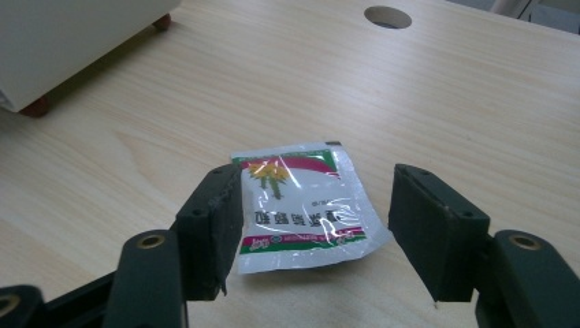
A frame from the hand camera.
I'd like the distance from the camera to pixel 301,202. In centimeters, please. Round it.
Its depth is about 15 cm.
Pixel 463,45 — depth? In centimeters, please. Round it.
Close to 28 cm.
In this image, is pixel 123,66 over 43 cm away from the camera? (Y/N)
N
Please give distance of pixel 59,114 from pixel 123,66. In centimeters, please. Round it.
Estimated: 6 cm.
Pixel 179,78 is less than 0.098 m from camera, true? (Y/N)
N
